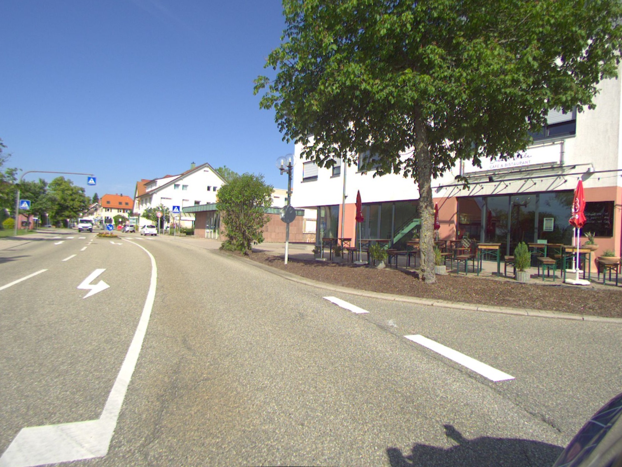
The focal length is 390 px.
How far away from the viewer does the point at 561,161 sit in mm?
12793

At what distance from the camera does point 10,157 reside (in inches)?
948

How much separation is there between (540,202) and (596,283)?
5.79 metres

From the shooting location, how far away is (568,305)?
7155 mm

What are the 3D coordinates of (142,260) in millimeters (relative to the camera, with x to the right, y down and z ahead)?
(-6421, 993, 14352)

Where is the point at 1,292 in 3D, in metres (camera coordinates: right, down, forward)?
(-6.05, 1.10, 7.25)

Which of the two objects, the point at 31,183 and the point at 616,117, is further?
the point at 31,183

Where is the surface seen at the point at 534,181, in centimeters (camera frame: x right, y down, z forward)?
(759, -172, 1353)

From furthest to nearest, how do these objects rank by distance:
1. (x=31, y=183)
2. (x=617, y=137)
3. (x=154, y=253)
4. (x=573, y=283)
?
1. (x=31, y=183)
2. (x=154, y=253)
3. (x=617, y=137)
4. (x=573, y=283)

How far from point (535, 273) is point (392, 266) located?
354cm

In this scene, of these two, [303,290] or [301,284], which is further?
[301,284]

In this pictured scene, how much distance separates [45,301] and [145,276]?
3416 millimetres

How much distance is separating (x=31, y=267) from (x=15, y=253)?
6479 mm

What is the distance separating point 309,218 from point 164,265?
50449 millimetres

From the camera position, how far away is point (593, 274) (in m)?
10.2

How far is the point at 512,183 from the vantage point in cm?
1414

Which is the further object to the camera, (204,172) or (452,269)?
(204,172)

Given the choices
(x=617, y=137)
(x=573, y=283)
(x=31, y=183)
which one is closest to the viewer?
(x=573, y=283)

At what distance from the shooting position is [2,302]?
21.0ft

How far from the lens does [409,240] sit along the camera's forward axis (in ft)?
36.5

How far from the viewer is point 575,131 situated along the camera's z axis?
1272 centimetres

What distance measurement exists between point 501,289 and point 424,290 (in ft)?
5.00

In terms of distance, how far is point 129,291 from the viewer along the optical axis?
25.8 ft
